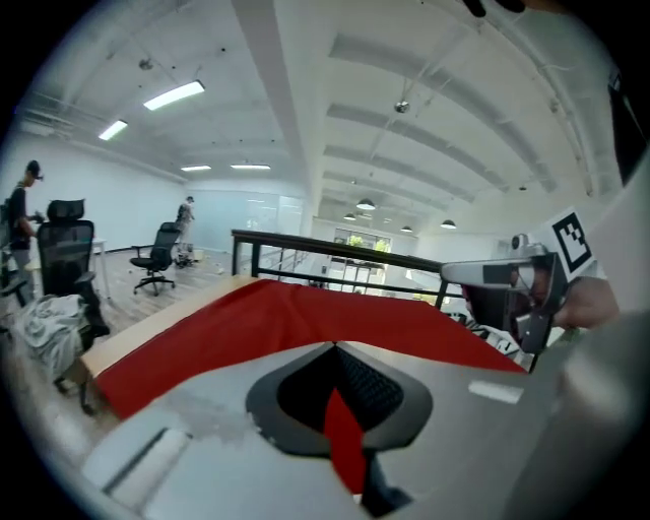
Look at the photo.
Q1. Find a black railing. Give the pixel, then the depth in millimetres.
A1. (335,247), 925 millimeters

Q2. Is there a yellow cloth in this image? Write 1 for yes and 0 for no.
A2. 0

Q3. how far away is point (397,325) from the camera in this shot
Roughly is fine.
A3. 571 millimeters

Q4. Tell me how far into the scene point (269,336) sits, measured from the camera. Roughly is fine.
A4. 389 millimeters

